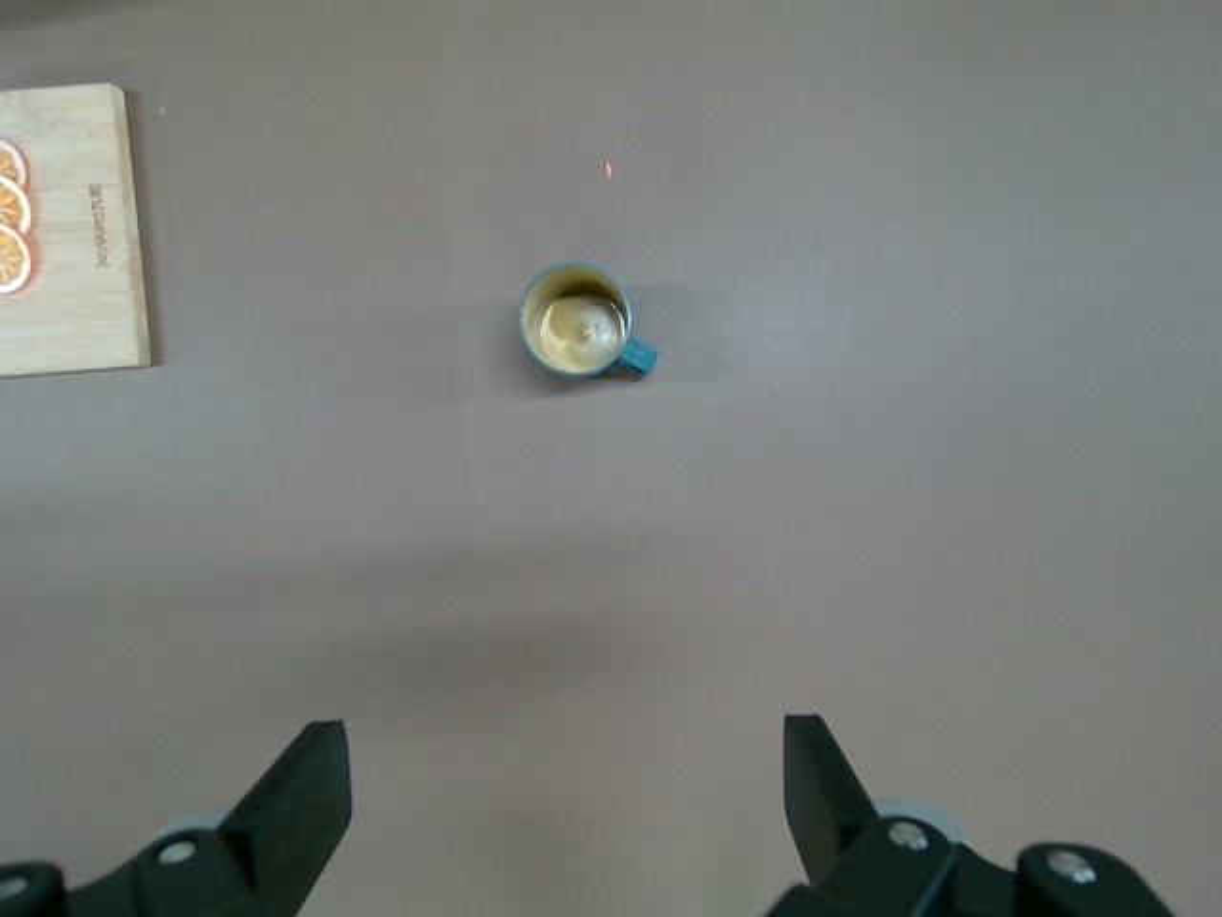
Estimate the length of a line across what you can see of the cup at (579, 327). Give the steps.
True span ~ 9.7 cm
Endpoints: (548, 268), (603, 371)
Apparent span = sqrt((603 - 548)**2 + (371 - 268)**2) = 117 px
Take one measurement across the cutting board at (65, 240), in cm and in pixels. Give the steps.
True span ~ 23.9 cm
Endpoints: (54, 87), (76, 371)
Apparent span = sqrt((76 - 54)**2 + (371 - 87)**2) = 285 px
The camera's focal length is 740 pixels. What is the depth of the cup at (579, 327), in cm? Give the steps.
Distance = focal length * true span / apparent span = 740 * 9.7 / 117 = 61.4 cm
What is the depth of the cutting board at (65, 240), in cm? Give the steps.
Distance = focal length * true span / apparent span = 740 * 23.9 / 285 = 62.1 cm
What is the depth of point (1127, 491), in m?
0.617
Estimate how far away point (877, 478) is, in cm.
62.6
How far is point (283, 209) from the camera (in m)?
0.636
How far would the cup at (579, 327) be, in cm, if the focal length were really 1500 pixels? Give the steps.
Distance = focal length * true span / apparent span = 1500 * 9.7 / 117 = 124.4 cm
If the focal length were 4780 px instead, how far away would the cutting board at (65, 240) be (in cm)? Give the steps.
Distance = focal length * true span / apparent span = 4780 * 23.9 / 285 = 400.8 cm
